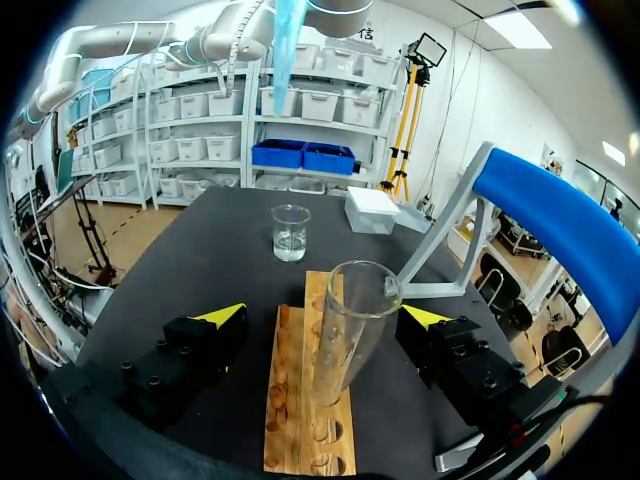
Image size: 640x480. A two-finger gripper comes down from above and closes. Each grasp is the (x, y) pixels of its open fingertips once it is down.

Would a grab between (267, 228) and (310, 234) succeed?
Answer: Yes

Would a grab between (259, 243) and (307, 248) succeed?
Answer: No

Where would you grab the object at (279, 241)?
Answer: [[265, 227], [314, 230]]

